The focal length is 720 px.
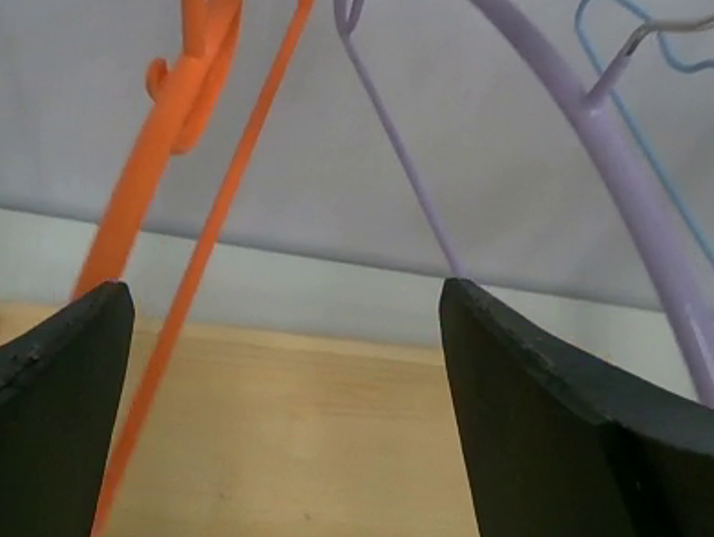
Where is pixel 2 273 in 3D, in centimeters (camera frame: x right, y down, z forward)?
(-35.3, 0.5, 67.5)

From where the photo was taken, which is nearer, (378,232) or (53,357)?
(53,357)

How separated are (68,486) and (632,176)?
16.4cm

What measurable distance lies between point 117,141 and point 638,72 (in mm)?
434

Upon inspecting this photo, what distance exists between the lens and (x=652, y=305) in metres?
0.798

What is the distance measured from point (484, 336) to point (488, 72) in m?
0.442

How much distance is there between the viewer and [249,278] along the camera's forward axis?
72.3 centimetres

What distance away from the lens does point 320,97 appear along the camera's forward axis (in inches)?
21.99

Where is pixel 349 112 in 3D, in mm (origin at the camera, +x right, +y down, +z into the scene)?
(-7, -129, 570)

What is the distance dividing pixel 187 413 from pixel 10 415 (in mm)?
574

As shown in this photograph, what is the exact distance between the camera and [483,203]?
0.666m

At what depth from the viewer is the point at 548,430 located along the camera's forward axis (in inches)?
3.68

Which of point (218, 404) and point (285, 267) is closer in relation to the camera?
point (218, 404)

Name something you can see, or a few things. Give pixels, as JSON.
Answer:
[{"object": "orange hanger", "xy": [181, 92]}, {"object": "lilac hanger", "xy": [579, 112]}]

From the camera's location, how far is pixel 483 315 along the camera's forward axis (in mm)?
123

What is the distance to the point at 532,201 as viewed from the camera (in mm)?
659

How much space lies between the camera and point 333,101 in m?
0.560

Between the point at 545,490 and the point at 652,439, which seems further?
the point at 545,490
